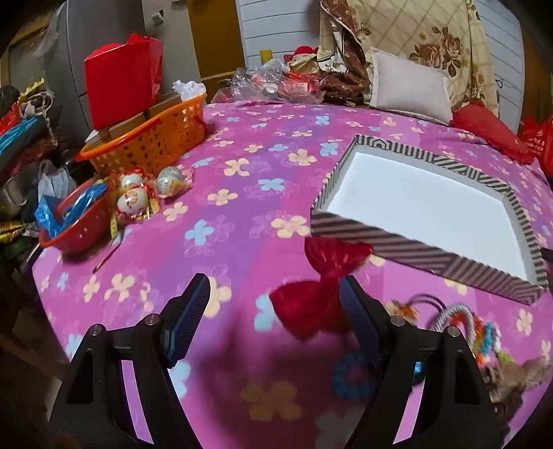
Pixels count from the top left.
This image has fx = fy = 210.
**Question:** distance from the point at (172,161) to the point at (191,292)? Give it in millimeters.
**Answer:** about 411 mm

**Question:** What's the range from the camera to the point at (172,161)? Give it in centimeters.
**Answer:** about 41.7 cm

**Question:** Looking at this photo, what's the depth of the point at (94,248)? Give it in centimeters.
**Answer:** about 24.8 cm

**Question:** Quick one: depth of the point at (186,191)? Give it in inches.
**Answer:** about 12.7 in

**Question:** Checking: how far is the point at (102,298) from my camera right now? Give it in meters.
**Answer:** about 0.187 m

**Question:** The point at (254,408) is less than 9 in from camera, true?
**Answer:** yes

